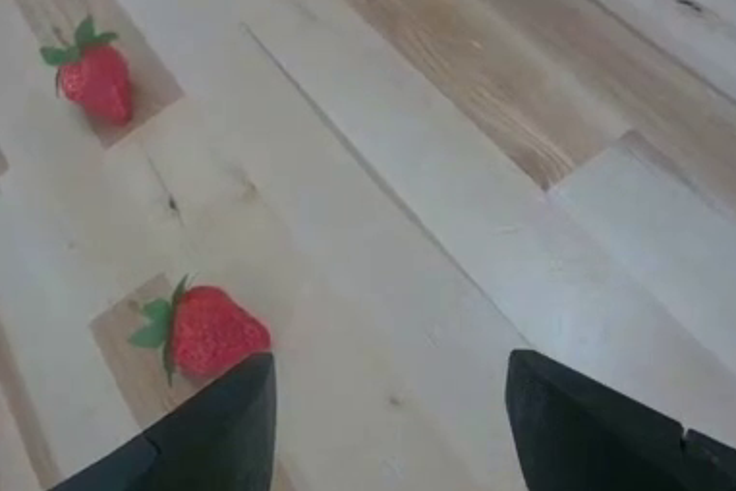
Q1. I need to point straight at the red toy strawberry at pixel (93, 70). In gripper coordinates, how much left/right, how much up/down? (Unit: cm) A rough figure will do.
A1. 12 centimetres left, 4 centimetres up

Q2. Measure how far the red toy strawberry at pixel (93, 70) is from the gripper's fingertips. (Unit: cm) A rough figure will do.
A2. 24 centimetres

